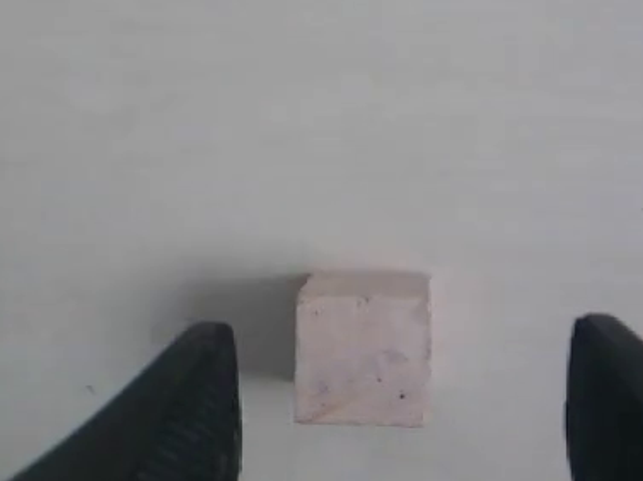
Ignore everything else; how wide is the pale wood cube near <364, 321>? 39 millimeters
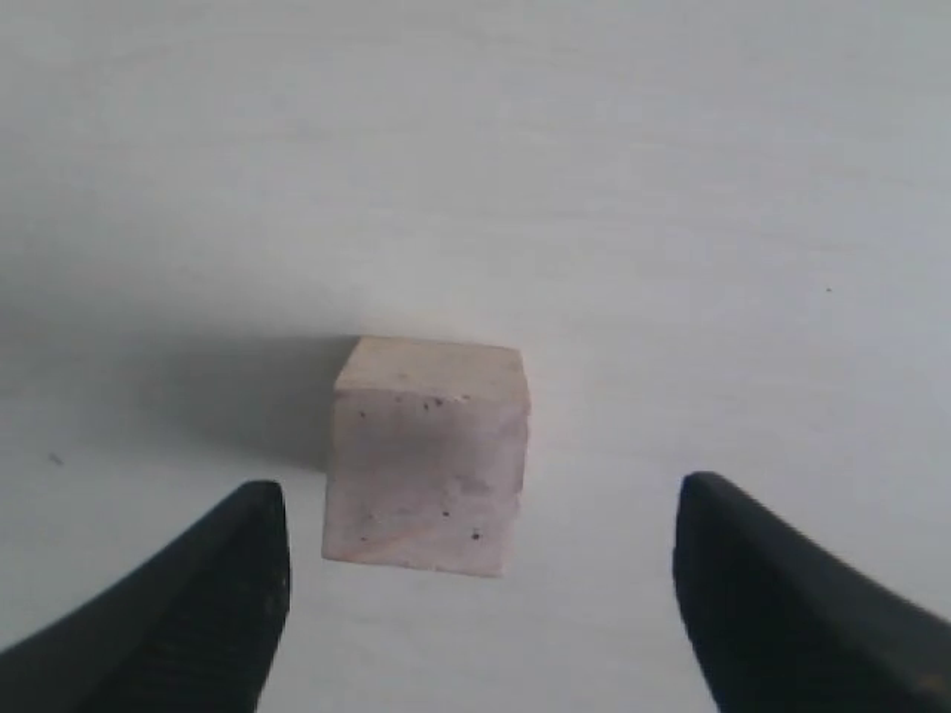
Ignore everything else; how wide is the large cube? 39 millimeters
